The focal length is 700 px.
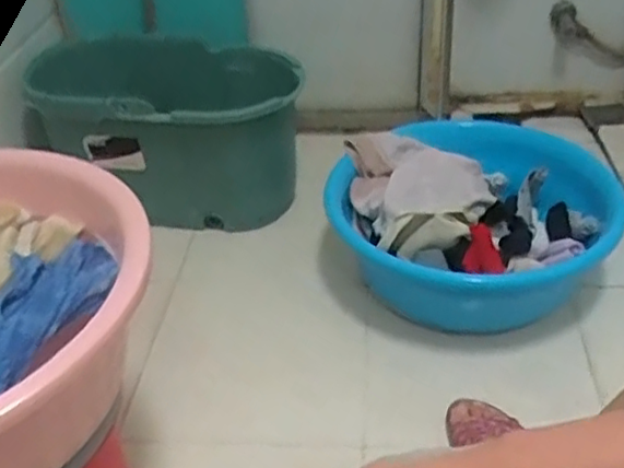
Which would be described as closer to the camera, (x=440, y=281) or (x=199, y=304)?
(x=440, y=281)

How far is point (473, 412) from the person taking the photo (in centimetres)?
81.9

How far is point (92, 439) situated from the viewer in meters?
0.59

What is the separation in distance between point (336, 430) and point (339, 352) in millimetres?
126

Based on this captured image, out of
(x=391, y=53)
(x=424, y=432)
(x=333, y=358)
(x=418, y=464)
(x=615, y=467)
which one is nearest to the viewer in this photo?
(x=615, y=467)

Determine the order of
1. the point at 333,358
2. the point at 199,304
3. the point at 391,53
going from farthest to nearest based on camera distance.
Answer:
the point at 391,53
the point at 199,304
the point at 333,358

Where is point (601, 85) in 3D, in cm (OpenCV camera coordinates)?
(61.3, -31.3, 147.1)

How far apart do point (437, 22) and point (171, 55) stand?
1.594 ft

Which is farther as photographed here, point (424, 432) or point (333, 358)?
point (333, 358)

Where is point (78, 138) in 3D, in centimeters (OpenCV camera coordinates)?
(-36.2, -14.8, 110.1)

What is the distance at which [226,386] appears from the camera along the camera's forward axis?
91.8 cm

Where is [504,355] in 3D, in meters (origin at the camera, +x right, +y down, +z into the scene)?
(0.256, 0.162, 0.921)

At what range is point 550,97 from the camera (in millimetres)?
1429

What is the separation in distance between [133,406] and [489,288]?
47.8cm

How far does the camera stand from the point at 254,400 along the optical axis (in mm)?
894

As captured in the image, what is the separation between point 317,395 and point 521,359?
275 millimetres

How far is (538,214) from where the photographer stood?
106.3 cm

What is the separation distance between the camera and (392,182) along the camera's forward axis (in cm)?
106.4

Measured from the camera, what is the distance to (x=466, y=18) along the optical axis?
56.80 inches

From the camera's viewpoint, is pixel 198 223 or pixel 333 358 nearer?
pixel 333 358

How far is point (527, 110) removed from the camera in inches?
56.48

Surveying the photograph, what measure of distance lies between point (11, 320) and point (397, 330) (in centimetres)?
54.8

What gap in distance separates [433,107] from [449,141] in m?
0.26
